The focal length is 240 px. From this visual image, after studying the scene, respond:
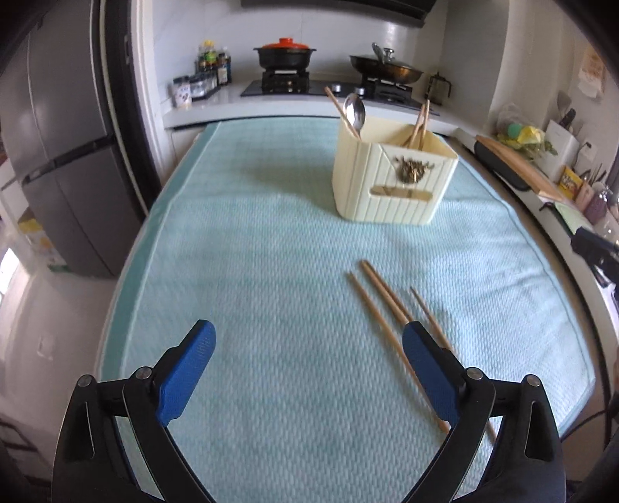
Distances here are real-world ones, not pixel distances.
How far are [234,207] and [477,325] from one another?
373 mm

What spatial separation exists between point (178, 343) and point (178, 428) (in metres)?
0.09

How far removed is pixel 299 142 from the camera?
0.52 metres

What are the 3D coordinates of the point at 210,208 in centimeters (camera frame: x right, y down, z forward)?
(-14.7, -7.3, 33.7)

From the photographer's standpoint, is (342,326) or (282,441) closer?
(282,441)

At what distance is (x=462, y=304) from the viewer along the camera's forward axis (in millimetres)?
258

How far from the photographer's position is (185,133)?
0.63 metres

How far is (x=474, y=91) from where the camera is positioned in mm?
695

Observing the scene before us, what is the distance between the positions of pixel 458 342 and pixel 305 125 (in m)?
0.62

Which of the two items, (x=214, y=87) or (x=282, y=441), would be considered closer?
(x=282, y=441)

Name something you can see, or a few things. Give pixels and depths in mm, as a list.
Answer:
- teal mat (252, 252): 296 mm
- cream holder (391, 182): 285 mm

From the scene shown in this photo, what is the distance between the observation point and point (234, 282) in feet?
0.86

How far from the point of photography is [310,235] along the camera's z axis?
319 mm

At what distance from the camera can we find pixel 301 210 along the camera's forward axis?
351 millimetres

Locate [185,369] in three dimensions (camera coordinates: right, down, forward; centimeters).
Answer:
(-4.7, 4.4, 7.7)

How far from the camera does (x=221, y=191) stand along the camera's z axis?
14.77 inches

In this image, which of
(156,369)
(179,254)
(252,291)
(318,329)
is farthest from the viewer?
(179,254)

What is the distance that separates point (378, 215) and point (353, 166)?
0.282 feet
